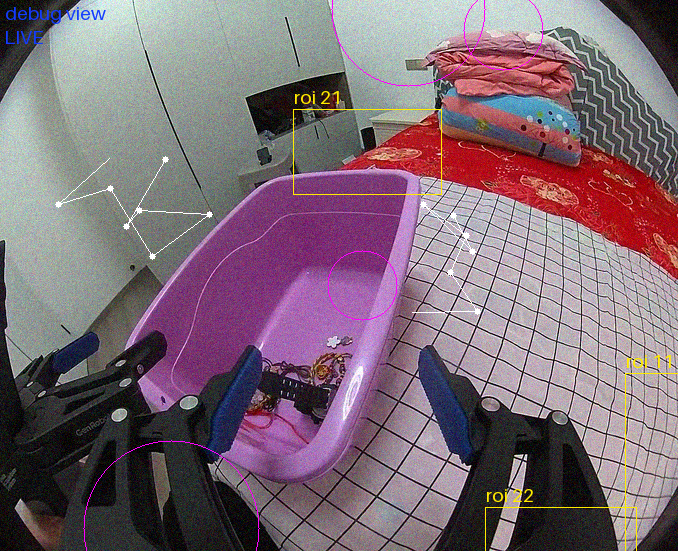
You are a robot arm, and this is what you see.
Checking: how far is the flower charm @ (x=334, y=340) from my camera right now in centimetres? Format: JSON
{"estimate_cm": 38.1}

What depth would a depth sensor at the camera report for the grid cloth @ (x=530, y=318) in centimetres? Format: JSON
{"estimate_cm": 33.4}

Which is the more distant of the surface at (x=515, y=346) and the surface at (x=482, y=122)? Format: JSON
{"estimate": "surface at (x=482, y=122)"}

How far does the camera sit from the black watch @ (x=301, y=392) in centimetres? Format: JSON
{"estimate_cm": 24.7}

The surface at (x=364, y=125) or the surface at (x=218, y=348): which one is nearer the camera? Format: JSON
{"estimate": "surface at (x=218, y=348)"}

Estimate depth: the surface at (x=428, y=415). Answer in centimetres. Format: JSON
{"estimate_cm": 28.2}

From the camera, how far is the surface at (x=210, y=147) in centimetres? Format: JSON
{"estimate_cm": 123.4}

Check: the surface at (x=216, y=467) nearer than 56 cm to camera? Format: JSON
{"estimate": true}

